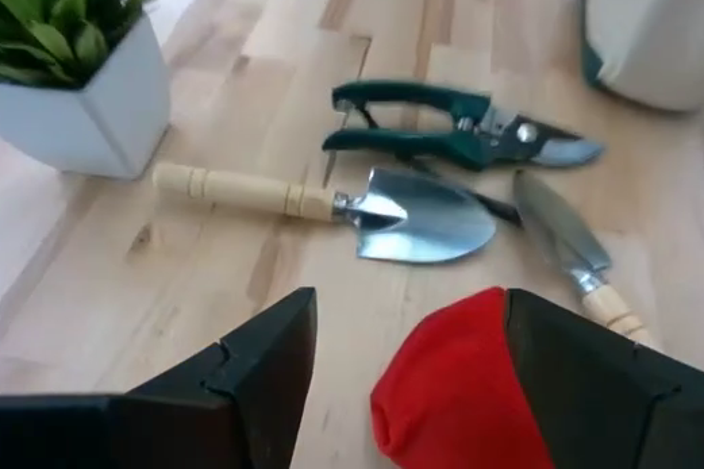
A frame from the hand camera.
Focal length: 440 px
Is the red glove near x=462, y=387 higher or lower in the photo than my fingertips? lower
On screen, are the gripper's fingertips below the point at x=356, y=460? no
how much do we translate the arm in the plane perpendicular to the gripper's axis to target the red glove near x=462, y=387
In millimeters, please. right: 21; down: 49
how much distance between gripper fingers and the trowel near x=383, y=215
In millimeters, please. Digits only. 123
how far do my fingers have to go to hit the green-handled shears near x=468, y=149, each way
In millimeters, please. right: 43; up: 13; forward: 154
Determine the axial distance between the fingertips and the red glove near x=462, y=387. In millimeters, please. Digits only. 29
